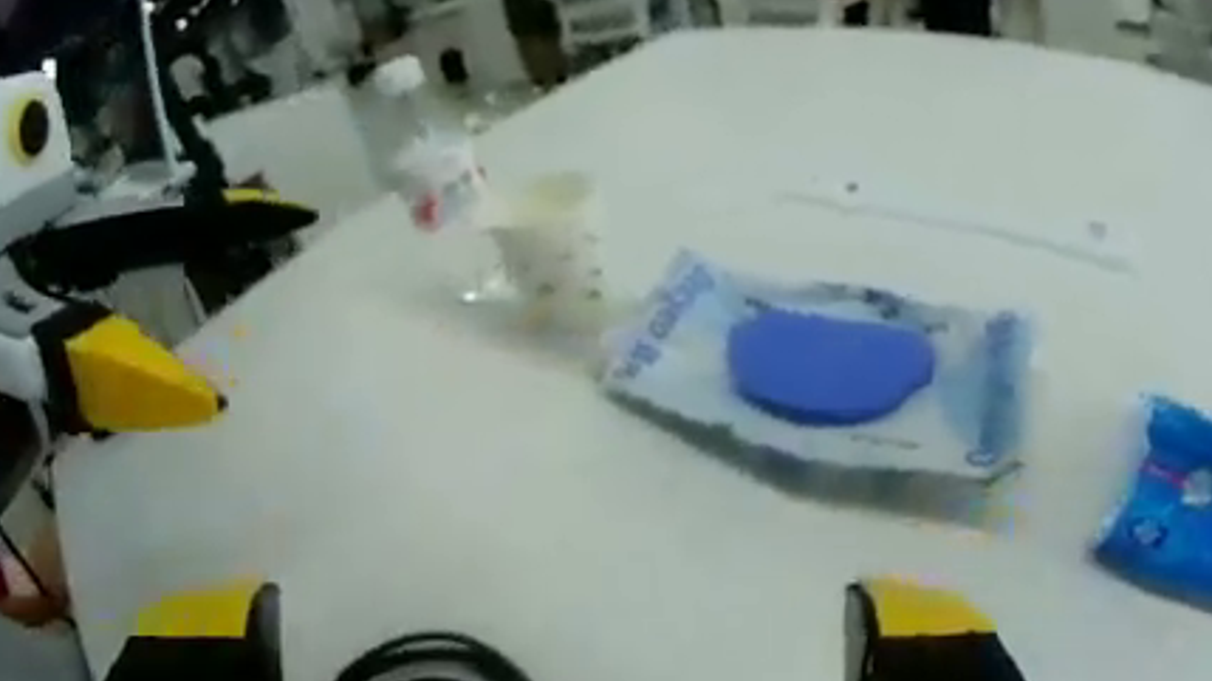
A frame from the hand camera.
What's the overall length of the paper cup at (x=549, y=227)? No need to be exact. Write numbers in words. three inches
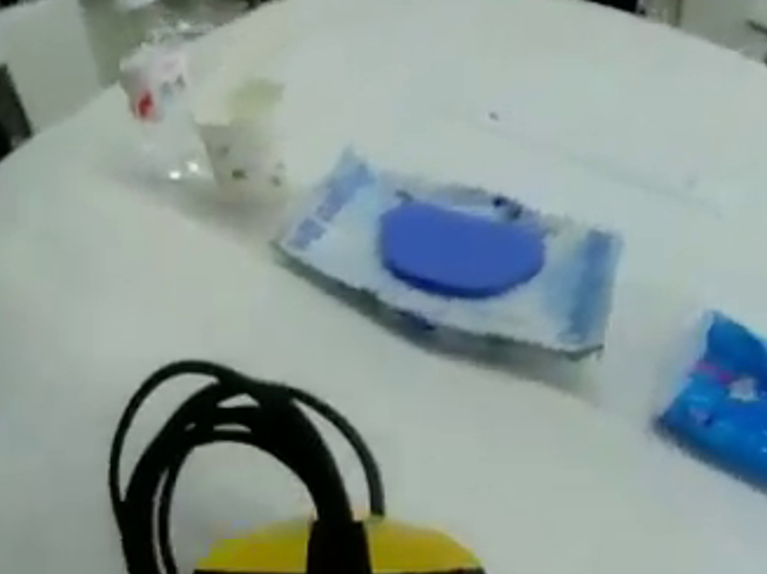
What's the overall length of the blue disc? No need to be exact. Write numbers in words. four inches
